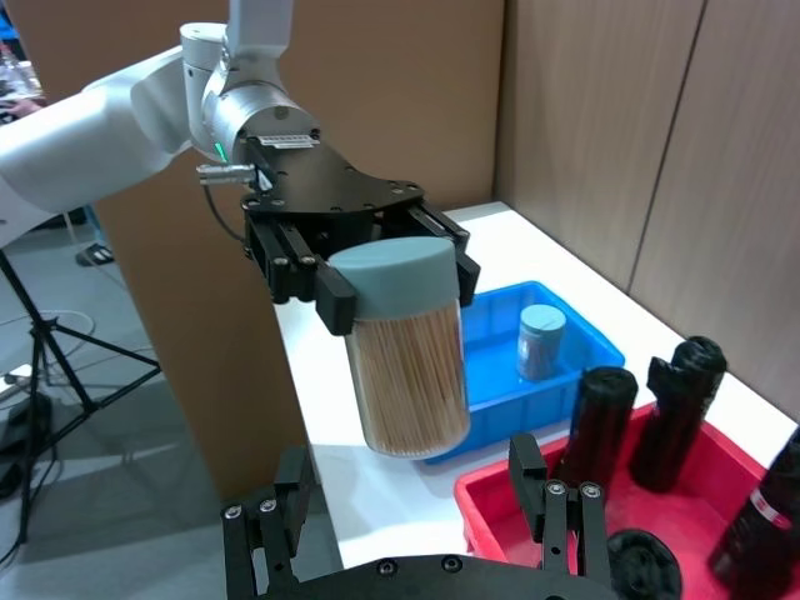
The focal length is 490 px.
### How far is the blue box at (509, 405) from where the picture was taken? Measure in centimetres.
The camera is 49.2cm from the blue box at (509, 405).

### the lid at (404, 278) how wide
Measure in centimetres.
Something like 3.9cm.

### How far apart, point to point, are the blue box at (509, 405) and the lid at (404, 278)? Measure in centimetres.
I get 35.3cm.

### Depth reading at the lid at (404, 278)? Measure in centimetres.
About 17.6cm from the camera.

